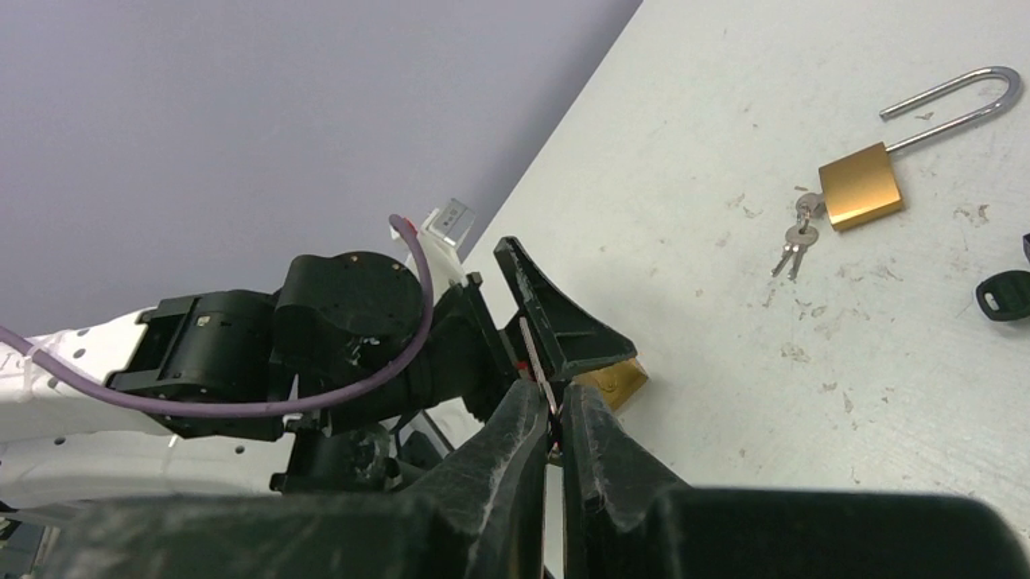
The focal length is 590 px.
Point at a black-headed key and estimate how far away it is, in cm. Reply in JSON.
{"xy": [1003, 294], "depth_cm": 30.1}
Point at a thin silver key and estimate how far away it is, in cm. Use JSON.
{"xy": [539, 361], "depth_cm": 37.5}
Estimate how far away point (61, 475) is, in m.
0.398
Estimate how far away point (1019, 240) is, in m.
0.326
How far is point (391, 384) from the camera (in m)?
0.349
